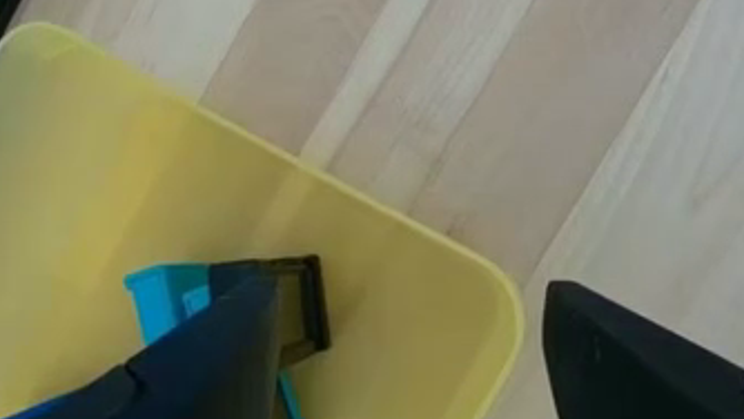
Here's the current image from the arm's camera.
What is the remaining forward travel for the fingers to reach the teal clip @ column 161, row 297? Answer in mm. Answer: 119 millimeters
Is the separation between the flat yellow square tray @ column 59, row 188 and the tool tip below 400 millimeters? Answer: Yep
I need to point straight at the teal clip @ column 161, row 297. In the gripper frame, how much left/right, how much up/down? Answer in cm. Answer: 7 centimeters to the left, 6 centimeters down
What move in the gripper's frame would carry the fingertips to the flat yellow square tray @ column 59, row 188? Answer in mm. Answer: 128 millimeters to the left, 48 millimeters down, 182 millimeters forward
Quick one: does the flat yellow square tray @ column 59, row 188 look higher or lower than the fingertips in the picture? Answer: Higher
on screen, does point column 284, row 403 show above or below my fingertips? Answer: Below
